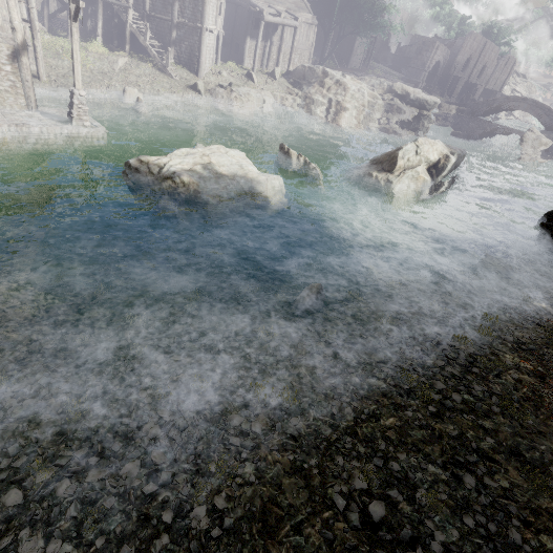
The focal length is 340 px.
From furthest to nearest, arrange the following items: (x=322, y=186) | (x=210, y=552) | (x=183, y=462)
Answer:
(x=322, y=186), (x=183, y=462), (x=210, y=552)

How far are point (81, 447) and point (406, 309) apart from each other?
8365 mm

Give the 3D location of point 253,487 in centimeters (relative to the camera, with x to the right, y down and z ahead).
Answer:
(-34, 299, 486)

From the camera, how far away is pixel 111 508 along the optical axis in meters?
4.39

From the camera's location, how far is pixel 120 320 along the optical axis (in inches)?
303

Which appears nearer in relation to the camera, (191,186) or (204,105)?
(191,186)

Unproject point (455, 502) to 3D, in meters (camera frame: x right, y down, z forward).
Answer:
(2.52, 3.18, 5.03)

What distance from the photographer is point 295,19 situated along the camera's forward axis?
3306cm

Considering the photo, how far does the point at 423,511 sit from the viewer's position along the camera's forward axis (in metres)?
4.86

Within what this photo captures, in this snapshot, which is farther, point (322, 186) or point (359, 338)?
point (322, 186)

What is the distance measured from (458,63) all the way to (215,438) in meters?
75.2

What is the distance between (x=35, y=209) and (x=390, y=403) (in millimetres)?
12180

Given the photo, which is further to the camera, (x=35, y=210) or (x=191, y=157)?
(x=191, y=157)

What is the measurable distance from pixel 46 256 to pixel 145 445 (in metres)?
6.79

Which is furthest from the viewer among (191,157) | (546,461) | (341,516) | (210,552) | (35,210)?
(191,157)

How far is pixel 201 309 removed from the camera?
852 cm

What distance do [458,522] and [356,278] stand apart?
716cm

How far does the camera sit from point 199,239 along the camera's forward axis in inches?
458

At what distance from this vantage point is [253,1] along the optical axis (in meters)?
30.8

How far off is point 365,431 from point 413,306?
5.05 meters

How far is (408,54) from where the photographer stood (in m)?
64.9

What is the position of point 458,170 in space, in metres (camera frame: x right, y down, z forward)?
(13.06, -7.72, 24.94)

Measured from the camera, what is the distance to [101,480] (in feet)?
15.3
